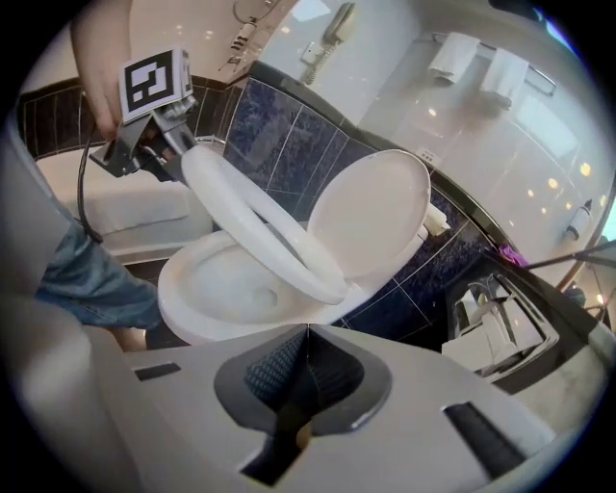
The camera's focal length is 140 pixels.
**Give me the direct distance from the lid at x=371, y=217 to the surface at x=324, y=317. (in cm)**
roughly 33.1 centimeters

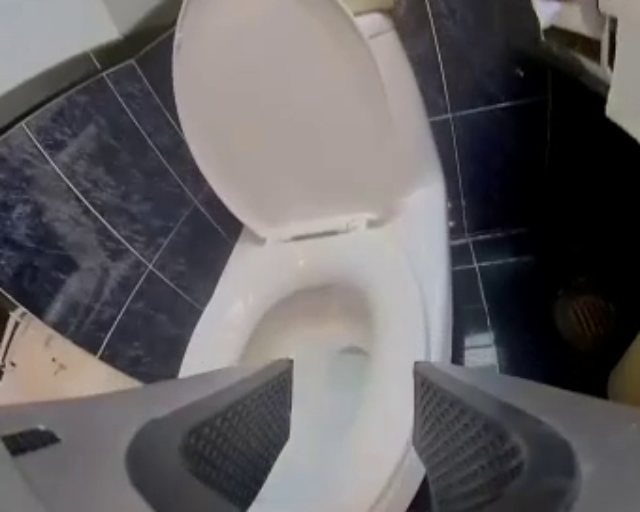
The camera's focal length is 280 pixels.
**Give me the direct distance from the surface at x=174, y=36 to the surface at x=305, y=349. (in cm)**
roughly 75.1 centimeters

